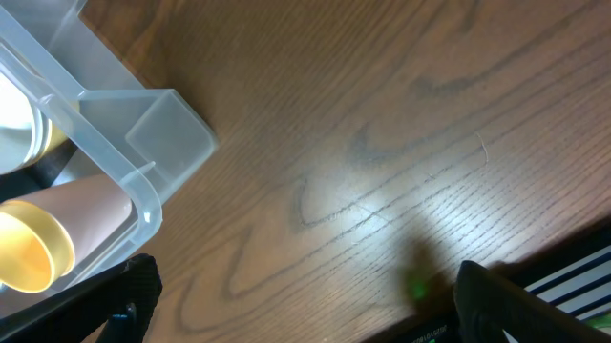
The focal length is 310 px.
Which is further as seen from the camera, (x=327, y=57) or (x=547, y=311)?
(x=327, y=57)

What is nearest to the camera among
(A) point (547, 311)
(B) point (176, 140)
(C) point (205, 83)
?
(A) point (547, 311)

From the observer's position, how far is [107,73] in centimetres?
28.8

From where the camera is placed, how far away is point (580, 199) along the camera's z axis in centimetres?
26.0

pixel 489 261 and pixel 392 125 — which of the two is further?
pixel 489 261

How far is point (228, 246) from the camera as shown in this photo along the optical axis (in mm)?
339

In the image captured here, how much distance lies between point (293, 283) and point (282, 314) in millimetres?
51

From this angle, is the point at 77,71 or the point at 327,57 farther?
the point at 77,71

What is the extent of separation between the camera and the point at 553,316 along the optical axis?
0.208 feet

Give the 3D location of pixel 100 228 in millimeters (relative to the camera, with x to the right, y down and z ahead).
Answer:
(-176, 50, 267)

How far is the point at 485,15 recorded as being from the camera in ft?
0.73

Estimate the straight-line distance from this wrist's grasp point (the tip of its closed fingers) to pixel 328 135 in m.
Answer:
0.19

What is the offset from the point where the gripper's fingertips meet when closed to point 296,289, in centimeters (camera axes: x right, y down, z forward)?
(-0.7, 9.8, 25.1)

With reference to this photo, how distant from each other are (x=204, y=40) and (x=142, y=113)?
9.5 centimetres

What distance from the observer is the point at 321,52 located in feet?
0.83

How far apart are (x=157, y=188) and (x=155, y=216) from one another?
171 millimetres

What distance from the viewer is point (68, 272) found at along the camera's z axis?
247 mm

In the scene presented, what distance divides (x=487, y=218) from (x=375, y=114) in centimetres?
14.1

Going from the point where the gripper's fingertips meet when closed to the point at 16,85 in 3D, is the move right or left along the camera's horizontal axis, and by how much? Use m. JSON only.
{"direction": "left", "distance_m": 0.138}

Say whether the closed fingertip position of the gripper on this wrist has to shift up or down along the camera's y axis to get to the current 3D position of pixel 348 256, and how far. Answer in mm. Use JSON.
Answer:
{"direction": "down", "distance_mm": 54}

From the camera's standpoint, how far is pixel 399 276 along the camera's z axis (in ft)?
1.04

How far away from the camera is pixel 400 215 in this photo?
293 mm

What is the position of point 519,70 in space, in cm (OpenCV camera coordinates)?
(16.5, -7.6, 23.3)

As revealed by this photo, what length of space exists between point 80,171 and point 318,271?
0.28m

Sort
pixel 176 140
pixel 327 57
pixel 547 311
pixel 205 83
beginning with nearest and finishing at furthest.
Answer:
pixel 547 311 < pixel 327 57 < pixel 205 83 < pixel 176 140

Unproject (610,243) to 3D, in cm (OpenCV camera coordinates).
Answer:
(25.7, 6.1, 25.7)

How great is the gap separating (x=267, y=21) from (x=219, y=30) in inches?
1.69
